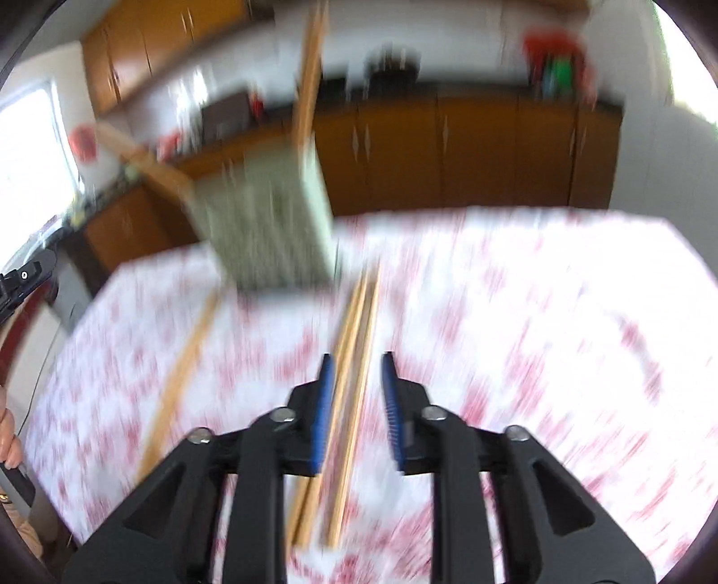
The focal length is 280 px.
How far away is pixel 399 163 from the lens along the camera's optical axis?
1.26 metres

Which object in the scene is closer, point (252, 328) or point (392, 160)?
point (252, 328)

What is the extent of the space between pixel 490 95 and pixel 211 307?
4.567 ft

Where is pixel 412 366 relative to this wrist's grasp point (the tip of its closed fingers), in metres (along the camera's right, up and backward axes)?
(0.044, -0.026, -0.094)

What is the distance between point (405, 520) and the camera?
0.431 feet

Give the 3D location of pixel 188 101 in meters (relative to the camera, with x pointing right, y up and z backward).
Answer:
(-1.340, 1.491, -1.478)

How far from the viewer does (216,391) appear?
0.23 metres

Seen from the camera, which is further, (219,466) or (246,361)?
(246,361)

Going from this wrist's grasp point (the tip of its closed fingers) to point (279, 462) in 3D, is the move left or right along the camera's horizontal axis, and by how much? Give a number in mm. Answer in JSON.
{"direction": "left", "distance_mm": 22}

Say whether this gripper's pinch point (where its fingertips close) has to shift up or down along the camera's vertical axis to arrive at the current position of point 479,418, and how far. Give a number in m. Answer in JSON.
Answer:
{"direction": "down", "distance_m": 0.057}

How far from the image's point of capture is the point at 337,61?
131.8 cm

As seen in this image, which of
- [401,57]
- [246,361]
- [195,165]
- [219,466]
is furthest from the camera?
[195,165]

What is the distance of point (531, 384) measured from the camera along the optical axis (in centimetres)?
18.3

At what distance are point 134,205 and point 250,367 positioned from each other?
6.268 feet

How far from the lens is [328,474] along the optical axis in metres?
0.16

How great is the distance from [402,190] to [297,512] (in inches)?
55.95

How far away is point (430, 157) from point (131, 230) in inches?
73.89

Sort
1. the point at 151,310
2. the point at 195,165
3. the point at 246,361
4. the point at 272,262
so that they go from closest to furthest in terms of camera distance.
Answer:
the point at 246,361 < the point at 272,262 < the point at 151,310 < the point at 195,165

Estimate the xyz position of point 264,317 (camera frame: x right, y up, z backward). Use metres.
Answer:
(-0.105, -0.029, -0.298)

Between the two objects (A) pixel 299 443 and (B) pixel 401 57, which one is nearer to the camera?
(A) pixel 299 443

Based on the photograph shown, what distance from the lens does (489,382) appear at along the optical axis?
19.6cm

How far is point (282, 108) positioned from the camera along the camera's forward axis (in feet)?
5.08

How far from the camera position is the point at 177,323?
31.7 cm

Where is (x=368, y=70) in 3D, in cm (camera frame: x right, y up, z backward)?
(5.2, 118.1, -113.1)

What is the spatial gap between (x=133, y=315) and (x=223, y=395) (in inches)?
11.43

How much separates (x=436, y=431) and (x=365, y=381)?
15.4 cm

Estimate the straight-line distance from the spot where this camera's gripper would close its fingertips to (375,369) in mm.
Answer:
103
